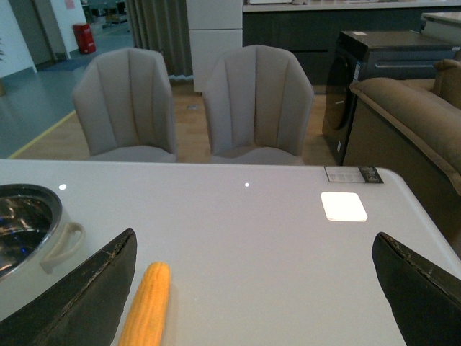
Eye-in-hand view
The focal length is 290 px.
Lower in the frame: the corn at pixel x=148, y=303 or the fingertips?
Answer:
the corn at pixel x=148, y=303
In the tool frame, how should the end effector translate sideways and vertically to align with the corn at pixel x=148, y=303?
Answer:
left: 0.121 m, down: 0.275 m
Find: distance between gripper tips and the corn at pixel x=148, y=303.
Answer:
0.347 m
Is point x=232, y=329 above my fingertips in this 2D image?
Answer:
no
